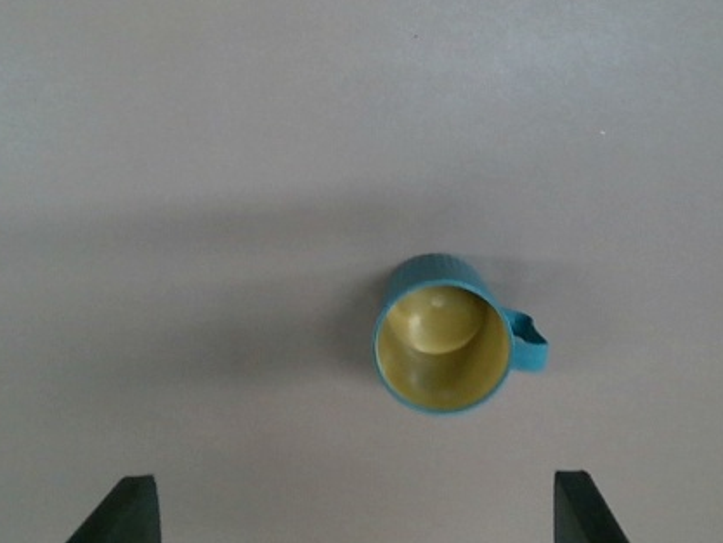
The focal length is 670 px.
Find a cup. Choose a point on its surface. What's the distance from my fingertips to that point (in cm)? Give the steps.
Where the fingertips would meet: at (356, 484), depth ≈ 16.4 cm
Cup: at (449, 342), depth ≈ 47.4 cm
Ahead = object depth - fingertip depth = 47.4 - 16.4 = 31.0 cm
Right of the fingertips ≈ 4.5 cm
Down from the fingertips ≈ 1.2 cm
Distance = √(ahead² + right² + down²) = √(31.0² + 4.5² + 1.2²) = 31.3 cm
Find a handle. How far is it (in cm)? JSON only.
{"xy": [529, 346], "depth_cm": 39.5}
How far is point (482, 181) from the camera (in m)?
0.46
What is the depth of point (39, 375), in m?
0.49
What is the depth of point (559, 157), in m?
0.46
